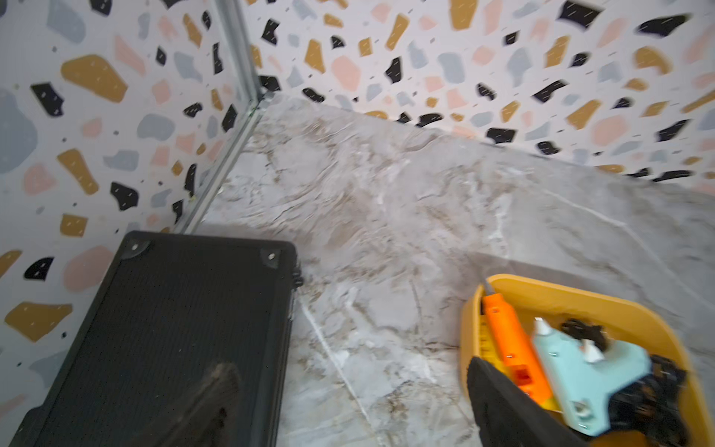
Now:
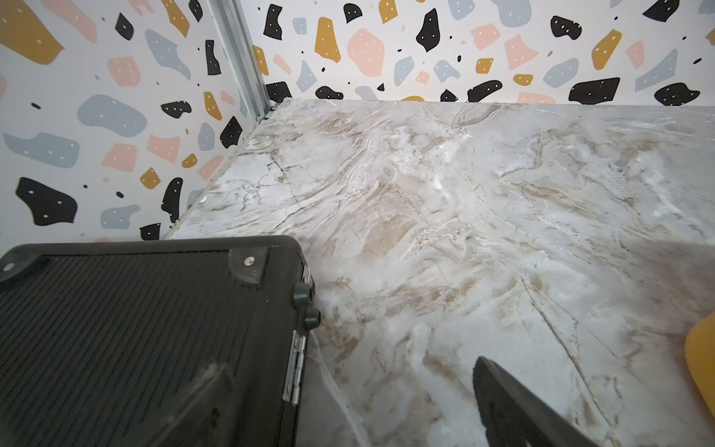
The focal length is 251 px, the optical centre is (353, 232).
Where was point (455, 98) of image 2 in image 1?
[409, 119]
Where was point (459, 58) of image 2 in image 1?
[415, 93]
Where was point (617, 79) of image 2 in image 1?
[515, 131]
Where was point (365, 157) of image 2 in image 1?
[336, 169]
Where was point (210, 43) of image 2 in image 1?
[216, 46]
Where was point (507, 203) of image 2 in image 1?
[417, 220]
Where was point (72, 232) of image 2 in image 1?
[137, 213]
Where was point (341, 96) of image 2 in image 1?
[322, 99]
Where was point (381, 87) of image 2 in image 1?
[356, 99]
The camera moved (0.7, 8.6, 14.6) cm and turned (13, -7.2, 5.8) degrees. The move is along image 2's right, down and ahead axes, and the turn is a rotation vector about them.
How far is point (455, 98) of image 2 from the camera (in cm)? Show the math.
In image 1: (409, 119)
Lens distortion: small, but non-square pixels can throw off triangulation
Depth: about 40.2 cm
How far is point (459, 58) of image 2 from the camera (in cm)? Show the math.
In image 1: (415, 93)
Lens distortion: small, but non-square pixels can throw off triangulation
Depth: about 36.5 cm
